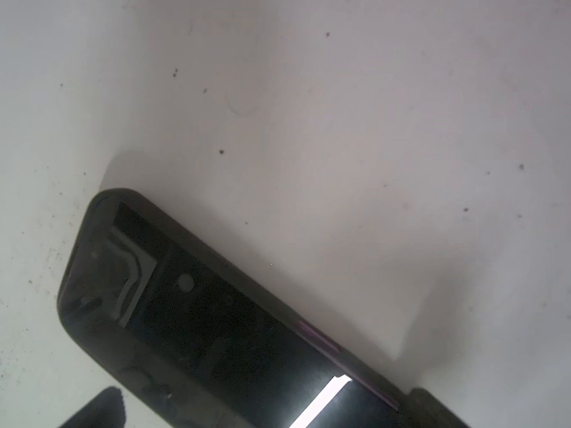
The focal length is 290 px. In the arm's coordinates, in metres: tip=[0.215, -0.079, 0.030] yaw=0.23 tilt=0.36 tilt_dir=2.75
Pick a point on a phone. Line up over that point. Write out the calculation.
Phone: at (270, 397)
Going straight down, the gripper lands at: (270, 368)
Error right in the picture ~ 0.000 m
Error up in the picture ~ -0.012 m
Picture right, in the arm's axes = (cos(yaw), sin(yaw)) = (cos(0.23), sin(0.23)) = (0.974, 0.228)
Picture up, in the arm's axes = (-sin(yaw), cos(yaw)) = (-0.228, 0.974)
Move = error right * picture right + error up * picture up = 0.000 * (0.974, 0.228) + (-0.012) * (-0.228, 0.974) = (0.003, -0.012) m
New position = tip + move = (0.215, -0.079) + (0.003, -0.012) = (0.218, -0.091) m
Distance to move = sqrt(0.003**2 + (-0.012)**2) = 0.012 m
Lined up before the move (within 0.02 m)? 0.012 < 0.02, so yes
